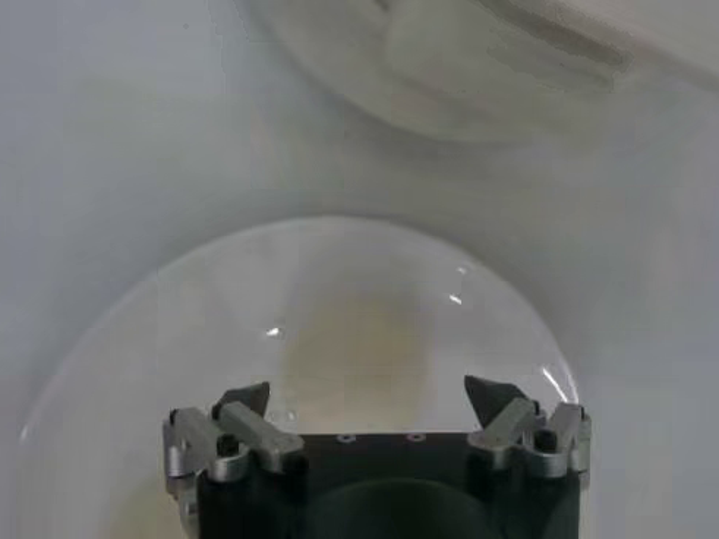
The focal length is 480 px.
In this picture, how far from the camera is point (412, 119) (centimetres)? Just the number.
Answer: 28.1
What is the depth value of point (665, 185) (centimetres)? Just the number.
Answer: 33.0
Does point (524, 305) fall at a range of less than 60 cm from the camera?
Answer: Yes.
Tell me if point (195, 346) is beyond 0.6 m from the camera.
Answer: No.
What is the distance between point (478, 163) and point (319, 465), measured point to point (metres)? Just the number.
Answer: 0.209
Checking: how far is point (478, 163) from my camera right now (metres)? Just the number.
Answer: 0.293
